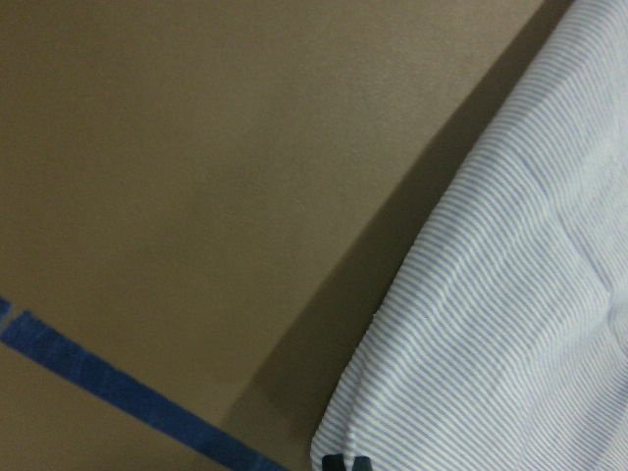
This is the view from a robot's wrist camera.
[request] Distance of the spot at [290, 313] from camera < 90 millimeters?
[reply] no
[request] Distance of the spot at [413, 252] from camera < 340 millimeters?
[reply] yes
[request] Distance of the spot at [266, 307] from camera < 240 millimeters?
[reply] yes
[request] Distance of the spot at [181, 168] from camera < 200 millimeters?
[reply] yes
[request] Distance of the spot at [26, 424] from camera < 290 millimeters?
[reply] yes
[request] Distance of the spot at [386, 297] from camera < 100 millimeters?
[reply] no
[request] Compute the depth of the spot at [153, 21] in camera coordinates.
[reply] roughly 123 millimeters
